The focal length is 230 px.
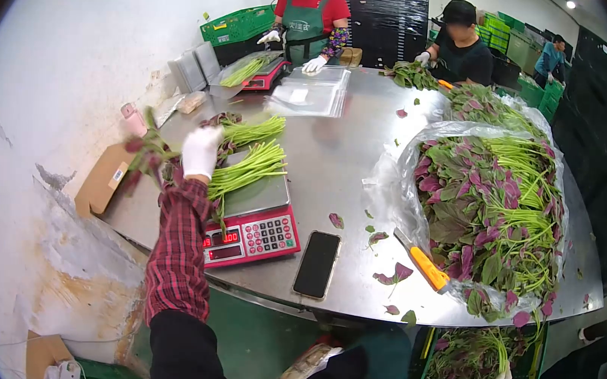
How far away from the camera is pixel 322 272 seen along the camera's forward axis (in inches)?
20.15

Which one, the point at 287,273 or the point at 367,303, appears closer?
the point at 367,303

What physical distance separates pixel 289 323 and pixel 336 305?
73.4 centimetres

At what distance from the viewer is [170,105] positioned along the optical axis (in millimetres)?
1239

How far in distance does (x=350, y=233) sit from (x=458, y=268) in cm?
29.3

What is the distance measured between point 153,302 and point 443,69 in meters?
1.67

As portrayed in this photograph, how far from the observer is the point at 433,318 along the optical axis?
409 millimetres

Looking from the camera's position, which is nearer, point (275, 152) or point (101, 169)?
point (275, 152)

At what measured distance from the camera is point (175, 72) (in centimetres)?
115.7

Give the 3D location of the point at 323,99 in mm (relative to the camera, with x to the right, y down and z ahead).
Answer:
(89, -413, 1000)

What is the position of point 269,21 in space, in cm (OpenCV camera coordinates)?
(-29.4, -141.9, 156.2)

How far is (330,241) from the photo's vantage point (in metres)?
0.57

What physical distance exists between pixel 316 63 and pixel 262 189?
1032 mm

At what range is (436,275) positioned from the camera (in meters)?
0.45

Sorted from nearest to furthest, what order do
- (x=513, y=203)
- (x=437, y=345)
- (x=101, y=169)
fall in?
(x=513, y=203), (x=437, y=345), (x=101, y=169)

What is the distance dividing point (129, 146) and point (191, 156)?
19.7cm

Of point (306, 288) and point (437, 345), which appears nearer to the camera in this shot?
point (306, 288)

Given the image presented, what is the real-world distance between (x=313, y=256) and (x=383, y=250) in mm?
175

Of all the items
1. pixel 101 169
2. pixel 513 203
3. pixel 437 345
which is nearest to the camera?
pixel 513 203

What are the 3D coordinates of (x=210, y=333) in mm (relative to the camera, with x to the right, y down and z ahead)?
(-131, 199, 258)

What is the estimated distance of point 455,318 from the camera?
15.55 inches

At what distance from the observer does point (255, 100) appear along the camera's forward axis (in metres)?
1.18

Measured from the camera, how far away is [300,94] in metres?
1.03
